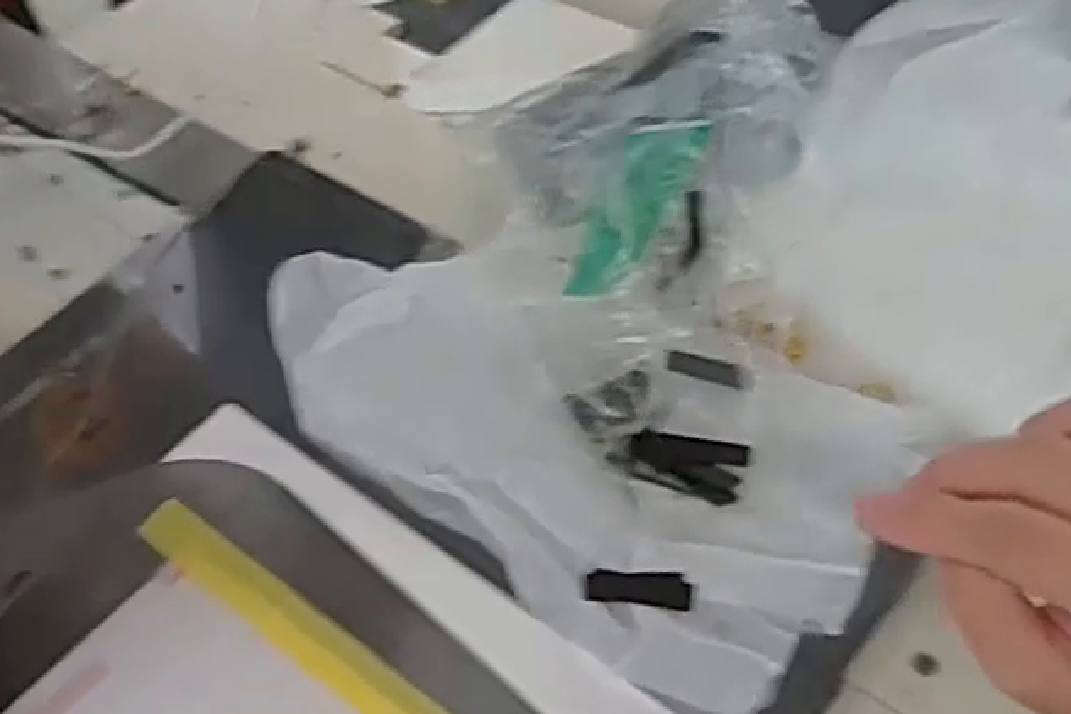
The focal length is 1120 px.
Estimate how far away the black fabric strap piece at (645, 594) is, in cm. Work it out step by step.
Opposite edges: (584, 582), (694, 595)
True size: about 4.9 cm
Apparent size = sqrt((694 - 584)^2 + (595 - 582)^2) = 111 px
Depth = focal length * true size / apparent size = 1120 * 4.9 / 111 = 49.4 cm
